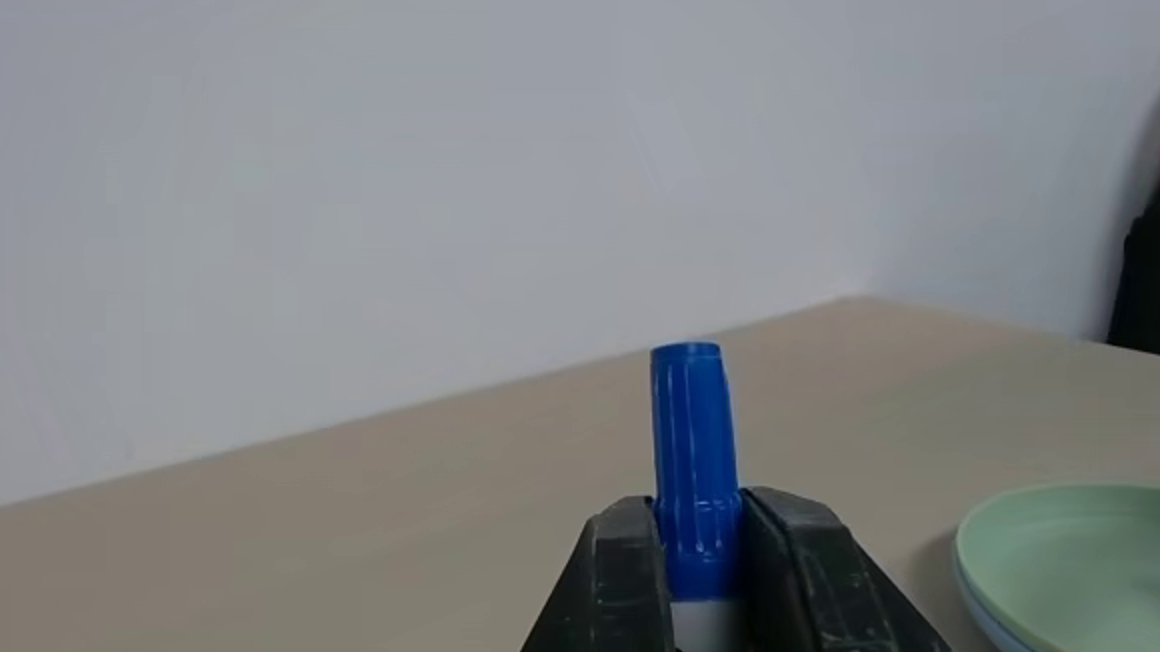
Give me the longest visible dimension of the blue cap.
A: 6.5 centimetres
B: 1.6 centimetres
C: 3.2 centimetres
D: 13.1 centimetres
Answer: C: 3.2 centimetres
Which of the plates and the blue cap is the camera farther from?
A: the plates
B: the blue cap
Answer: A: the plates
